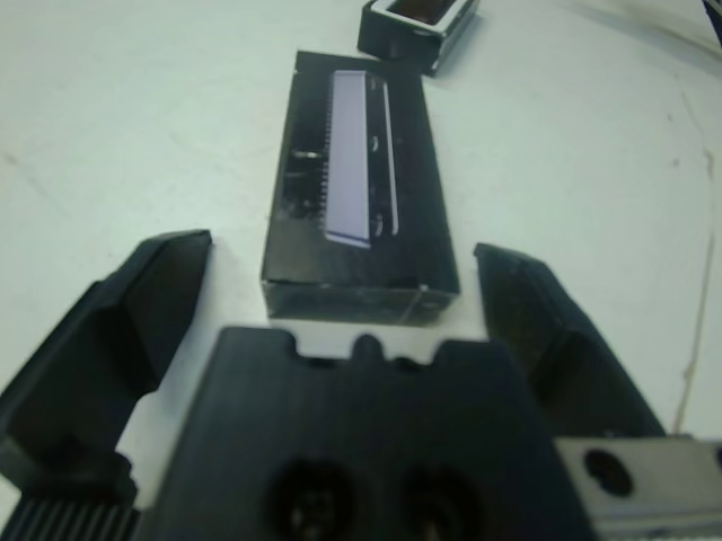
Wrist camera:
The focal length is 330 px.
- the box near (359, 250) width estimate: 5.3 centimetres
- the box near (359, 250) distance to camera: 9.8 centimetres
